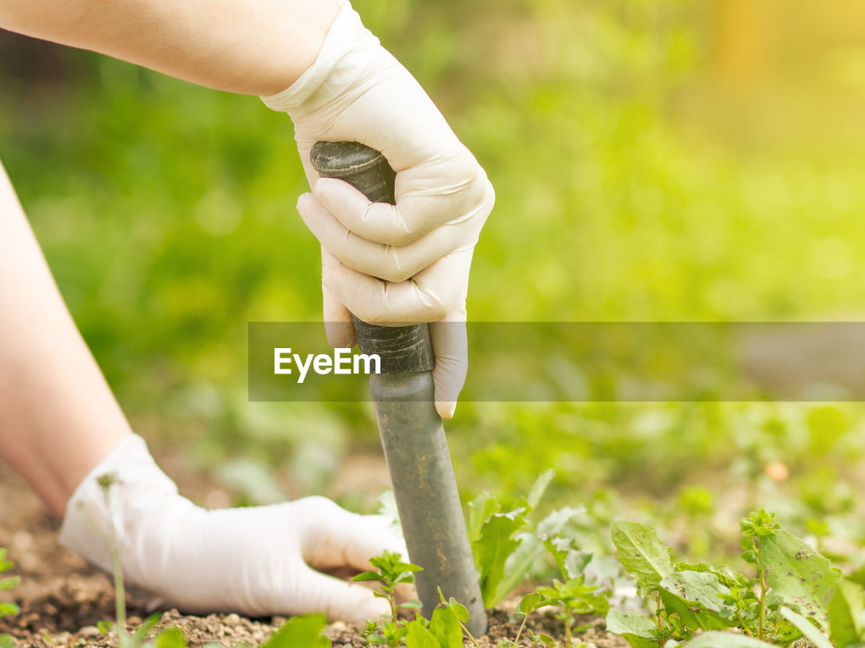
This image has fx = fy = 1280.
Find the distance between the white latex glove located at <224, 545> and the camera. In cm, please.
It's 72.7 cm away.

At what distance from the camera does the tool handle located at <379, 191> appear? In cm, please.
That's 61.6 cm.

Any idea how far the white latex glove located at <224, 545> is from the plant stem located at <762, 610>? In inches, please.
Around 12.0 in, point to point.

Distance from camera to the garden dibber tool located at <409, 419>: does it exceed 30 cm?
yes

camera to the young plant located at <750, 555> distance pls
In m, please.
About 0.584 m from the camera.

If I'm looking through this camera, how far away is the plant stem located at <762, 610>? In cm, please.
About 57.5 cm from the camera.

